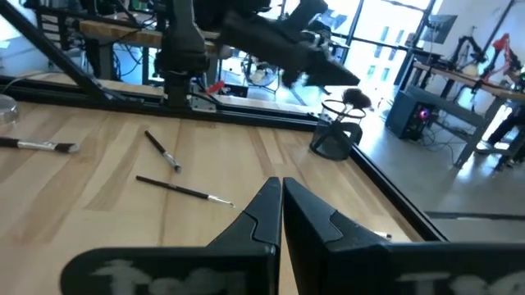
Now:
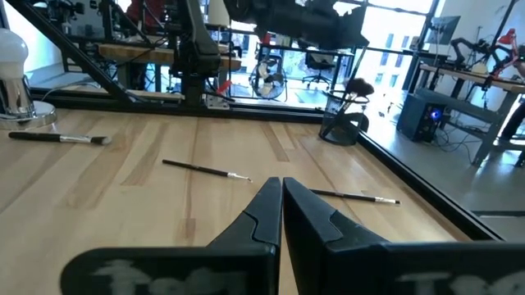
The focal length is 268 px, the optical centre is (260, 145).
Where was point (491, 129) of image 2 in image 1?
[476, 132]
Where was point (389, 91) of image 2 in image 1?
[380, 85]
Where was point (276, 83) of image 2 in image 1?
[269, 71]
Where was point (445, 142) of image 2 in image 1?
[431, 142]
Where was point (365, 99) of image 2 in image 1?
[361, 113]
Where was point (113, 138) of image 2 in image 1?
[82, 145]
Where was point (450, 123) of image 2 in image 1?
[437, 122]
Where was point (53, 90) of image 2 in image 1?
[18, 79]
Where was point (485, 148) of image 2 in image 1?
[468, 150]
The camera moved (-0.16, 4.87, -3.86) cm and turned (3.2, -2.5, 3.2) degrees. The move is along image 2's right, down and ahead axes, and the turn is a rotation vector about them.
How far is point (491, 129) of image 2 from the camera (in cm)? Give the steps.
Same point in image 1: (476, 132)
Lens distortion: small
Without the rotation = (476, 132) rotated by (-3.2, 2.5, -3.2) degrees = (495, 134)
Parallax in y = 134 - 129 = 5 px, too small to triangulate
Depth by eye ~ 256.2 cm
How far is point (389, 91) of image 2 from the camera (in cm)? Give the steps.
Same point in image 1: (380, 85)
Lens distortion: small
Without the rotation = (380, 85) rotated by (-3.2, 2.5, -3.2) degrees = (390, 93)
Parallax in y = 93 - 91 = 2 px, too small to triangulate
Depth by eye ~ 426.3 cm
